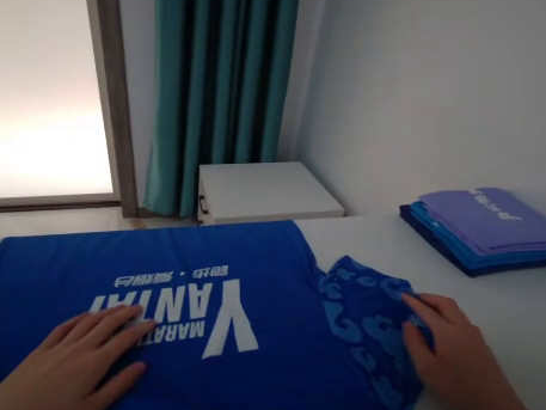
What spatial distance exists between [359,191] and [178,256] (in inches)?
28.91

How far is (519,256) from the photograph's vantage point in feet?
1.916

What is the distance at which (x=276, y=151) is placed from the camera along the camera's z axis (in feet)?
4.889

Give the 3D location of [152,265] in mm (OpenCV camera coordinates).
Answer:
(-167, 106, 534)

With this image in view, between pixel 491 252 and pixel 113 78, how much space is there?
1.284 meters

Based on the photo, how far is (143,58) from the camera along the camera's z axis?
1108mm

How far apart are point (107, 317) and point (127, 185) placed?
131.3 cm

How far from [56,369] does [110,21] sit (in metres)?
1.226

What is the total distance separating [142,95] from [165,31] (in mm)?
317

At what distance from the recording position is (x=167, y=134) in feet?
4.305

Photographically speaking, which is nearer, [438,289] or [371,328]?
[371,328]

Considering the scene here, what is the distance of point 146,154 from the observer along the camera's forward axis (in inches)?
56.48

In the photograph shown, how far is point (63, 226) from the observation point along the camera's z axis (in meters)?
1.803

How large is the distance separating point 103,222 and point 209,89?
1.162 m

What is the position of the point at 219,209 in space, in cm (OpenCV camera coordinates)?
(-19.3, 1.5, 133.7)

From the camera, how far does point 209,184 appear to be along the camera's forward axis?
1.369 meters

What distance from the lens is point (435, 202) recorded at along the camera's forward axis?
0.652 m

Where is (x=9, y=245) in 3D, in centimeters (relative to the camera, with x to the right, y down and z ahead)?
(-38.0, 7.4, 53.9)

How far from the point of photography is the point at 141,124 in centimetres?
133.7
